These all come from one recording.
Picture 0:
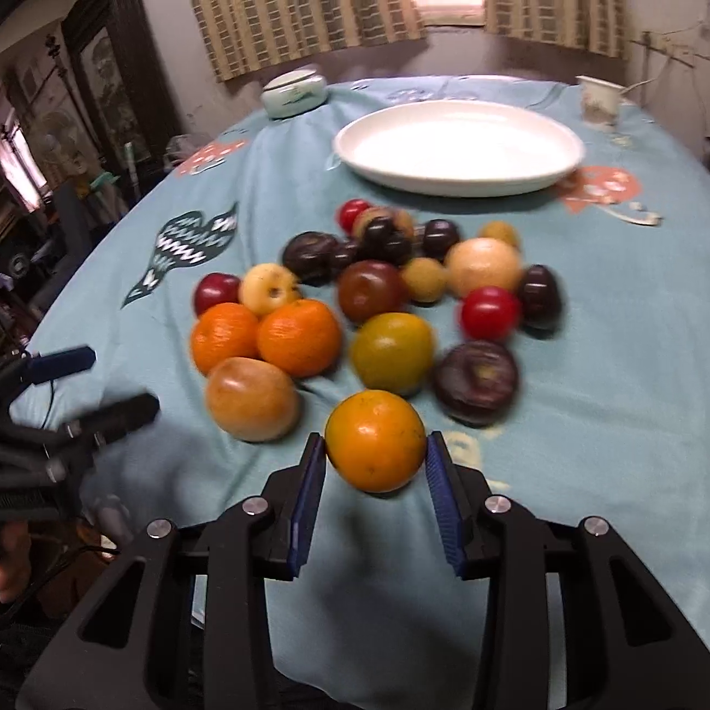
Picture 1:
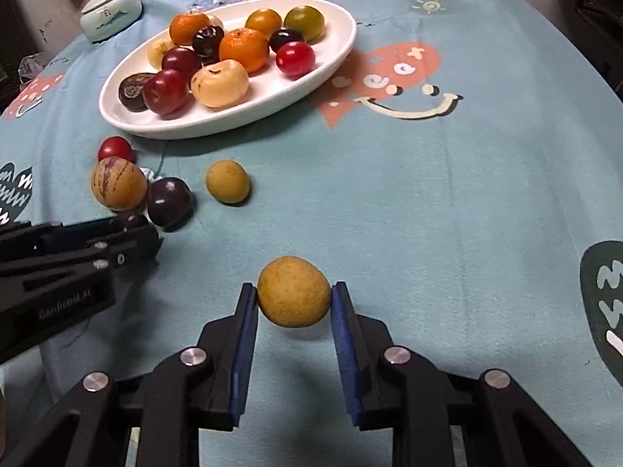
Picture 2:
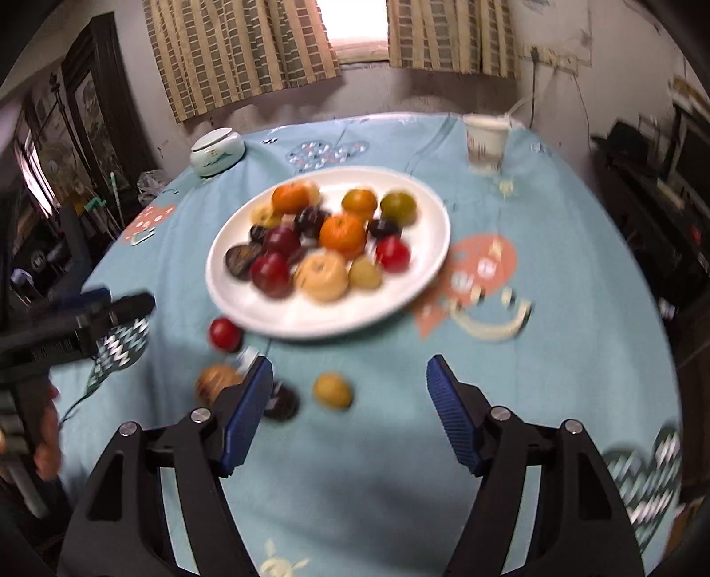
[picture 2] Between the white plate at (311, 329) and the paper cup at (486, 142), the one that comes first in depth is the white plate.
